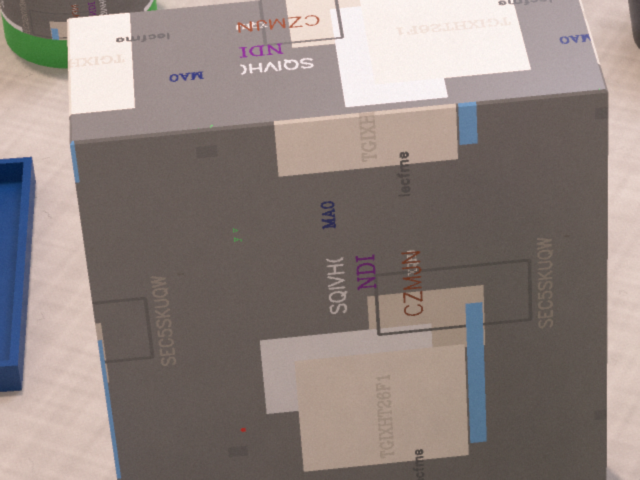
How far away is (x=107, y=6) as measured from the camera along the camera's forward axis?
1.180m

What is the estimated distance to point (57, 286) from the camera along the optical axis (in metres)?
1.074

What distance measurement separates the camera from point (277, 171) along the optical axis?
81.9cm

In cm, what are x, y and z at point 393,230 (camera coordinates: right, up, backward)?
(2.2, 0.3, -83.5)

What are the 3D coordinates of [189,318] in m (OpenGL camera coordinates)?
(-0.040, -0.024, -0.849)

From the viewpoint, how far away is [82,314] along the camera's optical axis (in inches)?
41.70

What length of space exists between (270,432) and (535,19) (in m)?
0.157

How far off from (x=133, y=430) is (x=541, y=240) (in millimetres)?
144

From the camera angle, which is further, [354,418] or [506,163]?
[354,418]

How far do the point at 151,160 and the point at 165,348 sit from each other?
0.072 meters

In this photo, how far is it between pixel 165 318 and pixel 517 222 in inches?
4.41

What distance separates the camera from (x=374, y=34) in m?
0.842

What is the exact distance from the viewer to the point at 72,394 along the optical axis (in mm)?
1022

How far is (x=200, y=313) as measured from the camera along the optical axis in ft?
2.784

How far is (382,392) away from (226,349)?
0.175ft

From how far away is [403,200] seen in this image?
2.720ft

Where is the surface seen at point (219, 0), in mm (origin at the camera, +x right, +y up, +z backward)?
(-45, 107, -1231)

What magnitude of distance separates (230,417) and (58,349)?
183 millimetres

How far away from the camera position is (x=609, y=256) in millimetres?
1068

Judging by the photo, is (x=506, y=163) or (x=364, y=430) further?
(x=364, y=430)
